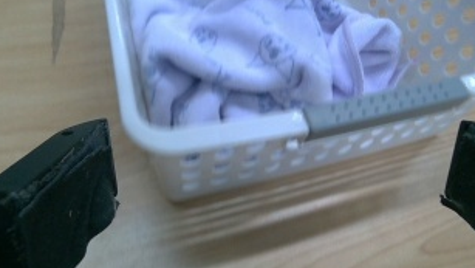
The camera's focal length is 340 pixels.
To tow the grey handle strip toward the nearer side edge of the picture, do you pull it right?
yes

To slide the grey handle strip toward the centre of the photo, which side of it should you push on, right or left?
right

